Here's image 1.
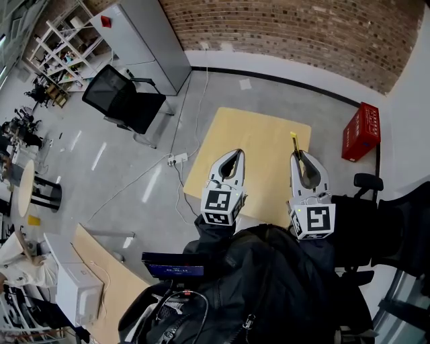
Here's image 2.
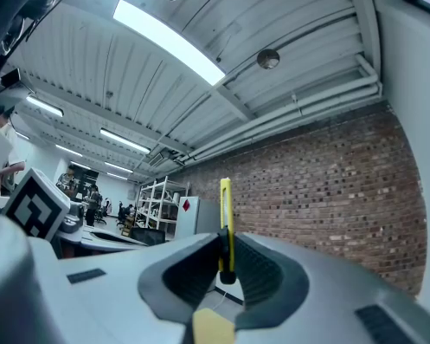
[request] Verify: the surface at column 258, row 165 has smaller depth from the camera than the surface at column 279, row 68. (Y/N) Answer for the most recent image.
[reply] N
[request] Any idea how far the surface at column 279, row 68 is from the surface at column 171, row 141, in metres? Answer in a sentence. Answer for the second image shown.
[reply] The distance is about 2.47 meters.
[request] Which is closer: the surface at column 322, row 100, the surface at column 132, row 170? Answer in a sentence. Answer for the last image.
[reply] The surface at column 322, row 100 is closest.
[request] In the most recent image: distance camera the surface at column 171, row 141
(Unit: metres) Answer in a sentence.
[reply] It's 2.84 meters away.
